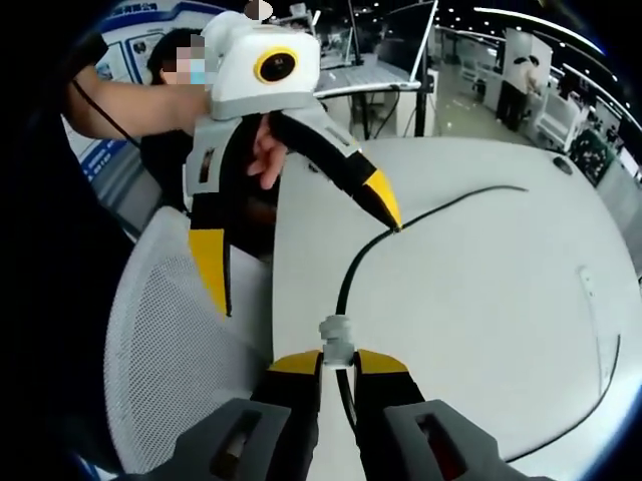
[INFO] pixel (442, 228) distance from lens (mm): 300
[INFO] deeper object, pixel (465, 281) vs pixel (441, 175): pixel (441, 175)
[INFO] depth excess of pixel (301, 118) over pixel (210, 252) (mm): 32
[INFO] pixel (252, 331) distance from lens (mm): 272
[INFO] sensor-to-pixel (455, 292) distance (mm): 243
[INFO] 3D distance between pixel (210, 252) and pixel (441, 175) (mm): 422
